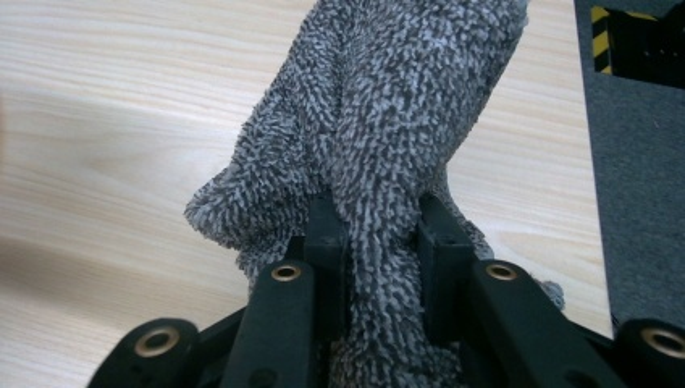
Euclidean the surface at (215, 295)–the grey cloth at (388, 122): 140 millimeters
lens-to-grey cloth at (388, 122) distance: 81 millimeters
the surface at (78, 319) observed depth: 171 millimeters
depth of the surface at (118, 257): 186 millimeters
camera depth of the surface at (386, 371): 73 millimeters
